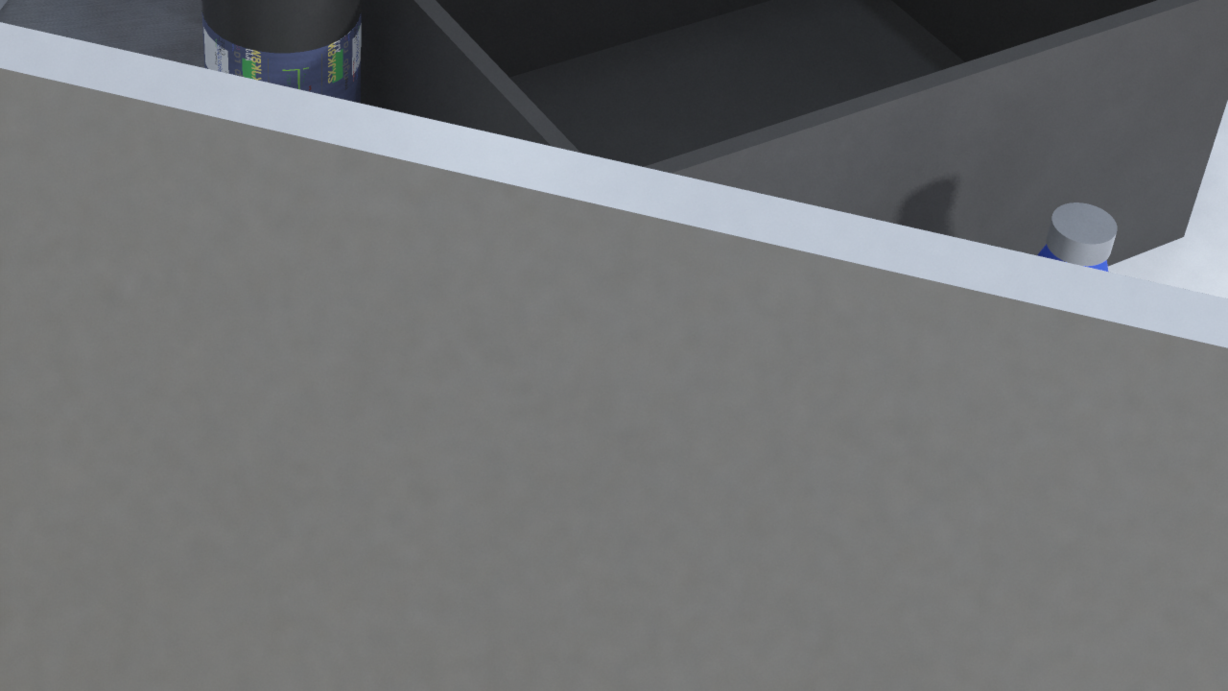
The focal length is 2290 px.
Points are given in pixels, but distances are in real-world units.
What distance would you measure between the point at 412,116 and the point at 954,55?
805 mm

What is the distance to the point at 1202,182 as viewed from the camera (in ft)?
4.300

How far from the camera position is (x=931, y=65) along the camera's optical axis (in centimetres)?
137.1

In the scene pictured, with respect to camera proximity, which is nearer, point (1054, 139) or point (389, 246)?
point (389, 246)

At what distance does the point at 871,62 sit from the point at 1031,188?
0.234m

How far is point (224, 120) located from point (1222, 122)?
0.875 meters

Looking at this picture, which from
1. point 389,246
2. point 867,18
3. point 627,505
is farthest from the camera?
point 867,18

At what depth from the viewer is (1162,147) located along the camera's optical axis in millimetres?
1202

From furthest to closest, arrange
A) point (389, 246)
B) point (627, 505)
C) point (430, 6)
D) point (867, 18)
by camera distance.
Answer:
point (867, 18) > point (430, 6) > point (627, 505) > point (389, 246)

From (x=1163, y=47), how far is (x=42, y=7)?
638 mm

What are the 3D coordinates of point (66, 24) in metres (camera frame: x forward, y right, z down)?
(1.320, -0.316, -0.185)

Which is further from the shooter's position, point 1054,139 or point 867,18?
point 867,18

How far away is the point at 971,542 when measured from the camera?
65.1cm

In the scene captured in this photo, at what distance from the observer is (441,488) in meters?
0.693

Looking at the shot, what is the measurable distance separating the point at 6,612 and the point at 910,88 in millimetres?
489

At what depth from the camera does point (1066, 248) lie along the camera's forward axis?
40.88 inches

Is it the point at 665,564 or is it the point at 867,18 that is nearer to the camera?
the point at 665,564

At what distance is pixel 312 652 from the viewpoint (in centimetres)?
76.0

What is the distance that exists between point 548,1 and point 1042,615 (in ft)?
2.359

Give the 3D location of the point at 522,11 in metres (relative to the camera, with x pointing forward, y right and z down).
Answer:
(1.300, -0.052, -0.190)

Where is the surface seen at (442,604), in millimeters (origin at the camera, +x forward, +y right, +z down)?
(727, -54, 82)

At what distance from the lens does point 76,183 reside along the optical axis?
65.0 centimetres

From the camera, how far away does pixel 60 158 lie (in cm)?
64.5
